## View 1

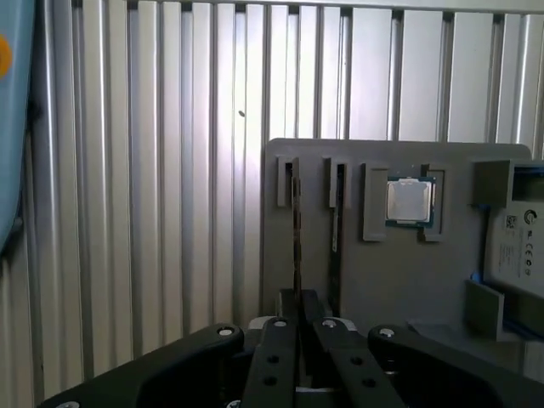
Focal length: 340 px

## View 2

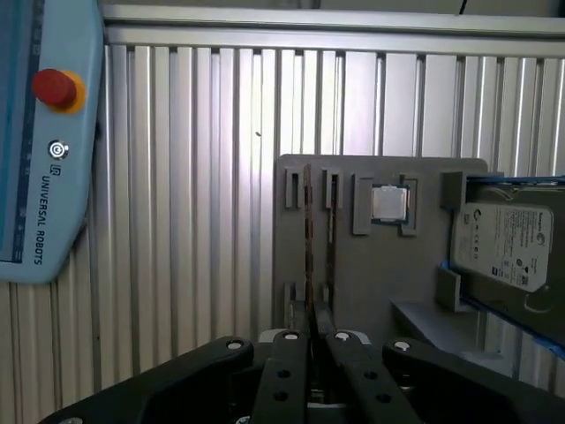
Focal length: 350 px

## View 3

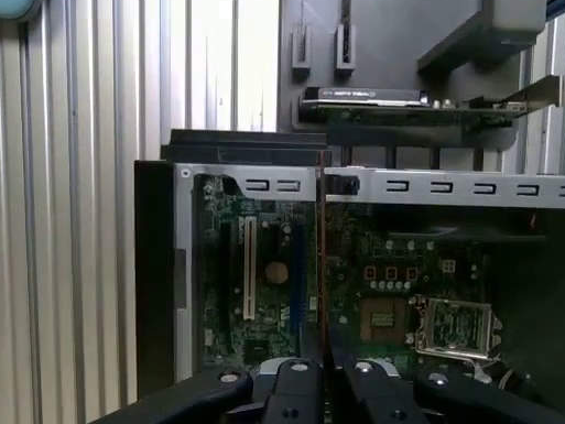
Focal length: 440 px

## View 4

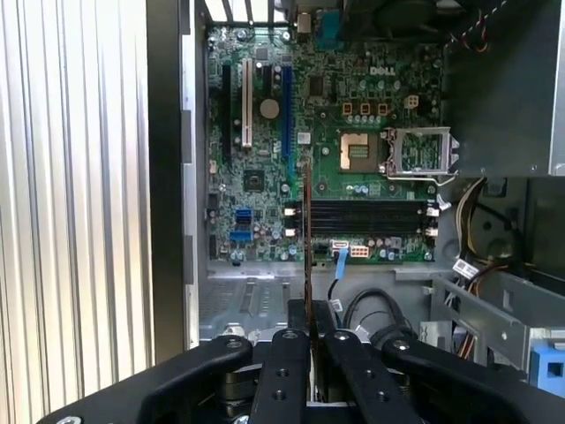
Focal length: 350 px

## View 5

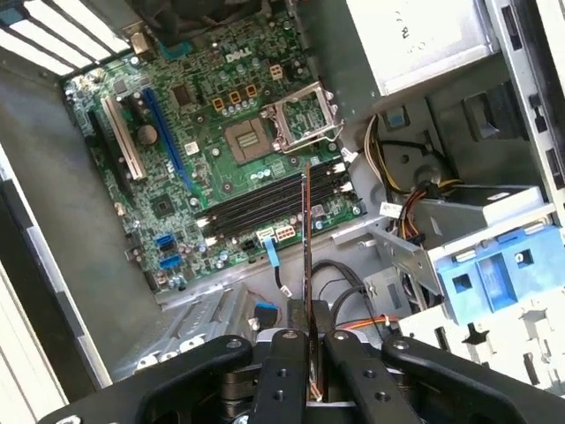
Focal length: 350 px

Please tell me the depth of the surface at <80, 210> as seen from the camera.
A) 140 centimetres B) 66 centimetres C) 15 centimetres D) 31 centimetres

D) 31 centimetres

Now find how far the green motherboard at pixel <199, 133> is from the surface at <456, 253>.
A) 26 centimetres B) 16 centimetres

A) 26 centimetres

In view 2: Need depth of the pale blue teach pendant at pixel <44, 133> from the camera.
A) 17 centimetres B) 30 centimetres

B) 30 centimetres

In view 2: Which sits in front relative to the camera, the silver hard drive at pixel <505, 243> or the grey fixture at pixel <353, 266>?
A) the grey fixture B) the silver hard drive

B) the silver hard drive

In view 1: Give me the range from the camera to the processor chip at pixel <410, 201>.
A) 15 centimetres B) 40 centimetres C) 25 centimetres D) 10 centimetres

C) 25 centimetres

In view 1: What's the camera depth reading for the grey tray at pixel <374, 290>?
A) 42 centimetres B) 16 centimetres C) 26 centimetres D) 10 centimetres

C) 26 centimetres

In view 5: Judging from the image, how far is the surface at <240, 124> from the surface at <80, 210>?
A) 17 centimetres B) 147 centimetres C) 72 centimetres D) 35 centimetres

A) 17 centimetres

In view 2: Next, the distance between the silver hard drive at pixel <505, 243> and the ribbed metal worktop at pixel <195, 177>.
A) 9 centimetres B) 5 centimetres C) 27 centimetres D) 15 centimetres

C) 27 centimetres

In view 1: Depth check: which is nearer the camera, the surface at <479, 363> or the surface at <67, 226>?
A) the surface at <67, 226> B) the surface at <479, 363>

B) the surface at <479, 363>

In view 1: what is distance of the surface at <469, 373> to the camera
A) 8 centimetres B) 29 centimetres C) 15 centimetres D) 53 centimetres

A) 8 centimetres

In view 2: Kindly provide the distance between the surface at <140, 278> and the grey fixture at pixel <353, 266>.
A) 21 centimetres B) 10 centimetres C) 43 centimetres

A) 21 centimetres

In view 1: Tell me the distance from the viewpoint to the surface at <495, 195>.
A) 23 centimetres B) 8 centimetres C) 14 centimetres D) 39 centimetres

A) 23 centimetres

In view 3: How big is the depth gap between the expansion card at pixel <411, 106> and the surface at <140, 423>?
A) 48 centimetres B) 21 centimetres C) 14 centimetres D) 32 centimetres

B) 21 centimetres

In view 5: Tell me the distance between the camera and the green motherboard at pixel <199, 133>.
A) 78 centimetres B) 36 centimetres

B) 36 centimetres

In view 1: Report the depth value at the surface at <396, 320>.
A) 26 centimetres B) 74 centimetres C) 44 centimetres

A) 26 centimetres

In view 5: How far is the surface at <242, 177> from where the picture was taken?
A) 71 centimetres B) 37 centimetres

B) 37 centimetres

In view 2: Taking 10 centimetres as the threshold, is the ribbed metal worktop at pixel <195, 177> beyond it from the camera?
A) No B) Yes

B) Yes

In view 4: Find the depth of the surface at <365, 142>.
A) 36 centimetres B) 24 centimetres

A) 36 centimetres

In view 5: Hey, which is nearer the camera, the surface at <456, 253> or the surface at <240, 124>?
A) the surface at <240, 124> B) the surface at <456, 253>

B) the surface at <456, 253>

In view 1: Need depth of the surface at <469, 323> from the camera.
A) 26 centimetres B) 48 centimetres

A) 26 centimetres

